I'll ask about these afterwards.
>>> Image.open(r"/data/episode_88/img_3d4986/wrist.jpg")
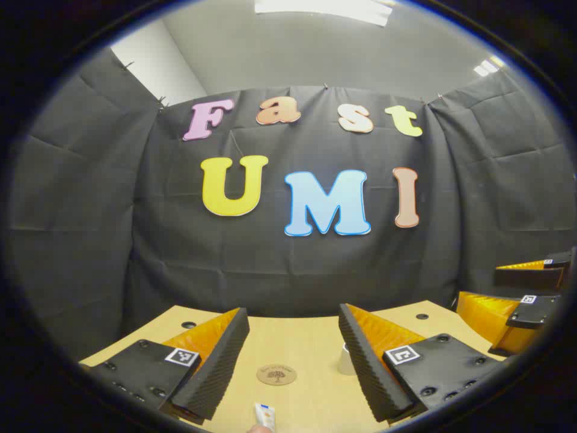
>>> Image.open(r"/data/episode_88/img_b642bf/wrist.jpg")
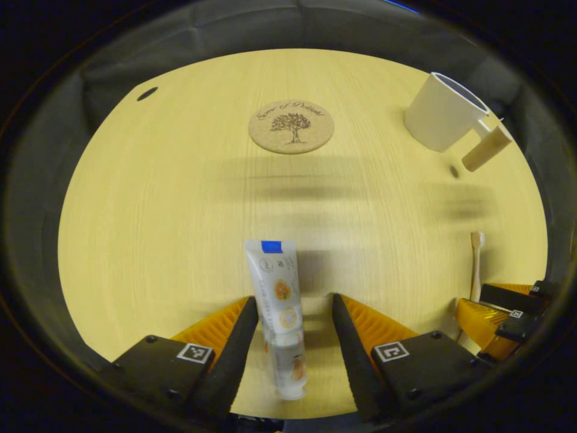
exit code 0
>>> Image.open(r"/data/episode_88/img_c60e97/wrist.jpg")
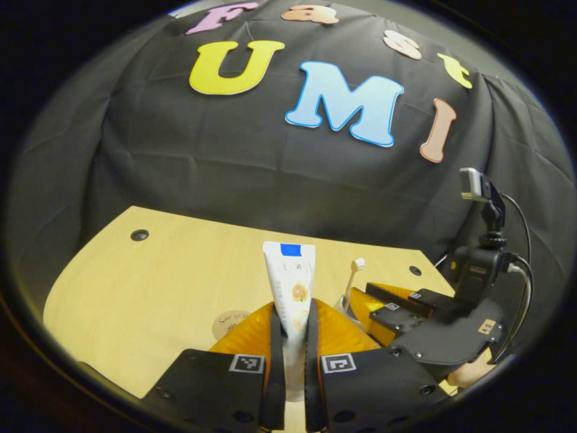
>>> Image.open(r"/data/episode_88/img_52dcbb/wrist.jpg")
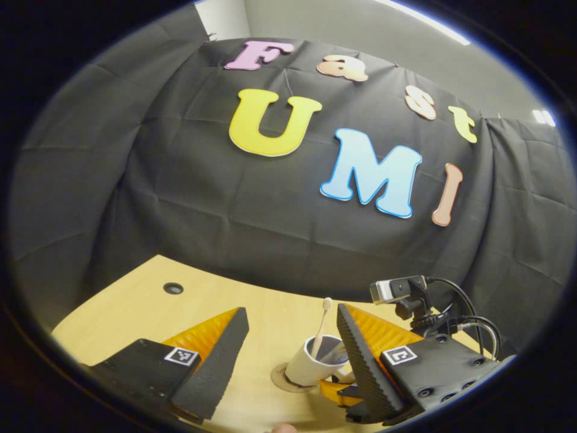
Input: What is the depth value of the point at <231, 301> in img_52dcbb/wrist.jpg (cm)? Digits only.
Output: 48
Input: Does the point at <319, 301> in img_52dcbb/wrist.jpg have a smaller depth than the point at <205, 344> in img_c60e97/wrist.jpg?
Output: No
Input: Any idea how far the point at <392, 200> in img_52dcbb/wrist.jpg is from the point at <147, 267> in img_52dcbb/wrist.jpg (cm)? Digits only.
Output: 98
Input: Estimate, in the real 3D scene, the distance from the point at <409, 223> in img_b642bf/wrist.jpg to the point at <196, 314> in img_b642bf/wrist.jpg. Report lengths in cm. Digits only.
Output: 23
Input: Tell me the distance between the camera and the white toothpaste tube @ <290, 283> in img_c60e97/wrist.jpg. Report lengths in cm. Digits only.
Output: 11
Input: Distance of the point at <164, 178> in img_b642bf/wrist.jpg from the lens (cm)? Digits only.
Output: 18
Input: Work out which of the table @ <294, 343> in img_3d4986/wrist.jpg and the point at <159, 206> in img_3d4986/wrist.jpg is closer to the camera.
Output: table @ <294, 343> in img_3d4986/wrist.jpg
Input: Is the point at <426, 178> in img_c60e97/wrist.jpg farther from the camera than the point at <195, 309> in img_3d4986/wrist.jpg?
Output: No
